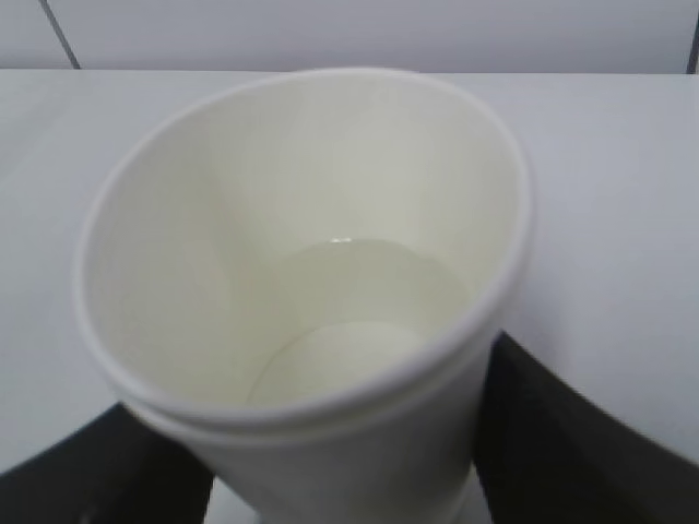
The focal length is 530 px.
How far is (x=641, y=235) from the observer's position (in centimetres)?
18.1

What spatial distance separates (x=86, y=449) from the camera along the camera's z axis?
74mm

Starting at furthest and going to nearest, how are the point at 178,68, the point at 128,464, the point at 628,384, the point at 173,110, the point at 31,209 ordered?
the point at 178,68 > the point at 173,110 > the point at 31,209 > the point at 628,384 > the point at 128,464

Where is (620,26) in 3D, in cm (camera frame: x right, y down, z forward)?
(12.8, -10.3, 25.7)

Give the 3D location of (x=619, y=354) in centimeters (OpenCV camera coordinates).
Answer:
(7.5, 3.1, 15.1)

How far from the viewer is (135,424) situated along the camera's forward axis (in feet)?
0.26

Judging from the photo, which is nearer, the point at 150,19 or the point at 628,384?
the point at 628,384

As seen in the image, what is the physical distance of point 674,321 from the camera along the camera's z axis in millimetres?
155

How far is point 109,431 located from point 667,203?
0.19m

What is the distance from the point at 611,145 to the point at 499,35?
0.10 metres

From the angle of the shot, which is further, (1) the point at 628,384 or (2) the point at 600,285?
(2) the point at 600,285

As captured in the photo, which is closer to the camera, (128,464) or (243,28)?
(128,464)

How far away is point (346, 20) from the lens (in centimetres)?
30.7

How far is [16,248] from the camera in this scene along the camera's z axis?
0.25m

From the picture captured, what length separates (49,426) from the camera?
170 millimetres

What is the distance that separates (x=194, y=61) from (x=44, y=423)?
268 millimetres

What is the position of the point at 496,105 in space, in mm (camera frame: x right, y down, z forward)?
(69, -65, 257)

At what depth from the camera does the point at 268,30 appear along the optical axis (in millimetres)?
331

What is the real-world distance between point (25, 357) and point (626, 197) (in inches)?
8.82

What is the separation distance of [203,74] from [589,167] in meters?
0.25

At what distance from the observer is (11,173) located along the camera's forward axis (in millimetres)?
301

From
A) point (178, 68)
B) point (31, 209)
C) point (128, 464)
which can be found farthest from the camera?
point (178, 68)

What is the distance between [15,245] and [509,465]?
0.784 ft
